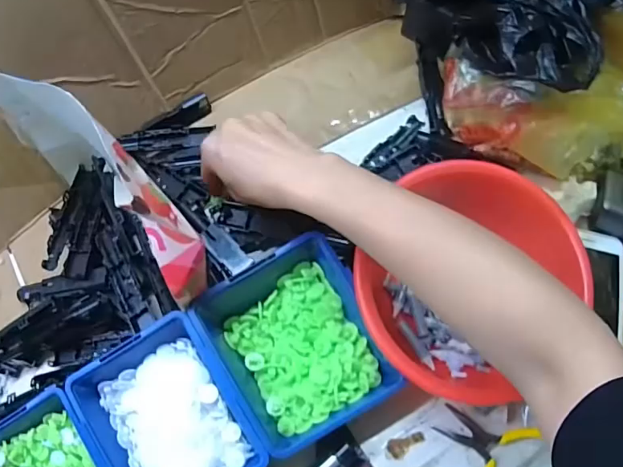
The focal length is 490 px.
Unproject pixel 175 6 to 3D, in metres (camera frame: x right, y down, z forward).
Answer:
(-0.123, -0.221, 0.421)

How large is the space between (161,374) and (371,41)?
0.42 metres

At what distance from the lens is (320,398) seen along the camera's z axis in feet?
1.20

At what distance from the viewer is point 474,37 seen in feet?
1.49

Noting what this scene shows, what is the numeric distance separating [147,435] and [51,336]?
0.446 ft

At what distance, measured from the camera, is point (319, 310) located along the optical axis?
38.8 centimetres

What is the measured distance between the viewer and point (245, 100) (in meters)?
0.52

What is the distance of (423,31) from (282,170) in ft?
0.98

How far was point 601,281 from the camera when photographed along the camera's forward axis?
0.54 m

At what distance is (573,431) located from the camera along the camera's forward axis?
20.8cm

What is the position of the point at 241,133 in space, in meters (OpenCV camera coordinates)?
(-0.052, -0.077, 0.364)

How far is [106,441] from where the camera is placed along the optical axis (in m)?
0.35

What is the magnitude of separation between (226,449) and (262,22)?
1.345ft

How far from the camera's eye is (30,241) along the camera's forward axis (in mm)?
470

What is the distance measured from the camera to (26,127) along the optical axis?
40.6cm

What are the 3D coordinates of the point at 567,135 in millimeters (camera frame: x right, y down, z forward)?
(204, -86, 352)

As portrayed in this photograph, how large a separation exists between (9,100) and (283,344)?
1.027ft
